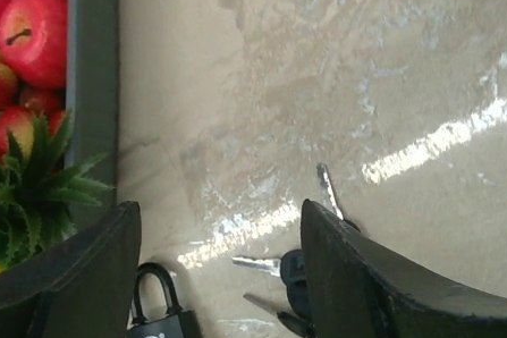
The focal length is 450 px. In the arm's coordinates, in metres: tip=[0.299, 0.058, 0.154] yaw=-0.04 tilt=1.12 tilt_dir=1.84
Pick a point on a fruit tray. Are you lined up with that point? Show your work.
Fruit tray: at (93, 37)
Going straight down, the gripper lands at: (346, 217)
Gap right in the image: about -0.163 m
Gap up in the image: about 0.131 m
Image right, in the arm's axes = (cos(yaw), sin(yaw)) = (cos(-0.04), sin(-0.04)) = (0.999, -0.040)
Image up, in the arm's axes = (-sin(yaw), cos(yaw)) = (0.040, 0.999)
Move = gap right * image right + gap up * image up = -0.163 * (0.999, -0.040) + 0.131 * (0.040, 0.999) = (-0.158, 0.137) m
Target = tip + move = (0.299, 0.058) + (-0.158, 0.137) = (0.141, 0.195) m
Length of the move = sqrt((-0.158)^2 + 0.137^2) = 0.209 m
Lined up (within 0.02 m)? 0.209 >= 0.02, so no
